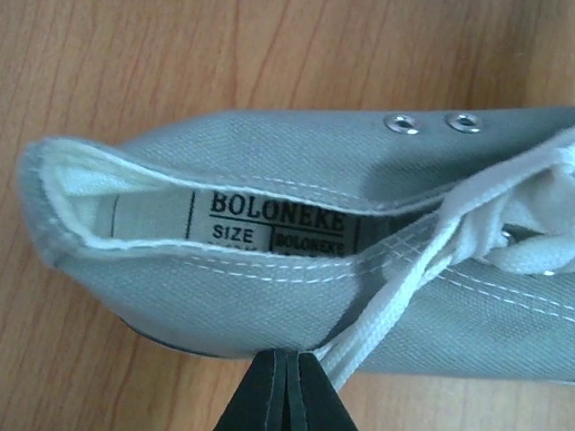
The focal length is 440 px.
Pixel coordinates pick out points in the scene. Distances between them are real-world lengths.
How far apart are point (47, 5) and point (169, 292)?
0.383ft

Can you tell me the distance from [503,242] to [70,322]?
12.2 cm

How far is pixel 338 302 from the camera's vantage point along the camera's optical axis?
8.9 cm

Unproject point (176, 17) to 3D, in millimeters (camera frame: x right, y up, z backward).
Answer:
(-38, 68, -149)

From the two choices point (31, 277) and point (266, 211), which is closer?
point (266, 211)

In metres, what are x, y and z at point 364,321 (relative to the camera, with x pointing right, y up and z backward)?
(0.016, -0.021, -0.088)

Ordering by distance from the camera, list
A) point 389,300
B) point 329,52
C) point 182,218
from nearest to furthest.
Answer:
1. point 389,300
2. point 182,218
3. point 329,52

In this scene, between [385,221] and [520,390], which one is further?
[520,390]

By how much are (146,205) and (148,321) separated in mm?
29

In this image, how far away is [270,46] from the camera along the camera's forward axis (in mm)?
152

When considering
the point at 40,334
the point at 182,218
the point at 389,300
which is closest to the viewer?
the point at 389,300

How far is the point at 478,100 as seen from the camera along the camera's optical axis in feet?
0.519

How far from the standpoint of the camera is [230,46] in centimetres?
15.0

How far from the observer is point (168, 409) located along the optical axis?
0.433 feet

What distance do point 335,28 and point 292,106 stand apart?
3.4 cm

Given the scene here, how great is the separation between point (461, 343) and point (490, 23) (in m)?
0.125

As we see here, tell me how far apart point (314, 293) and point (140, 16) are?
0.381 feet

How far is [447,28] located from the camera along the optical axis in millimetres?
161

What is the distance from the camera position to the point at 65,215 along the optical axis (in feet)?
0.294

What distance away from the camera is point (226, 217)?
109 mm

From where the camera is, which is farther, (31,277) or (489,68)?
(489,68)

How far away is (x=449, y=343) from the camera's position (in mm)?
99

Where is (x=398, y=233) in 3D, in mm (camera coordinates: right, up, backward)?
(23, -4, -92)
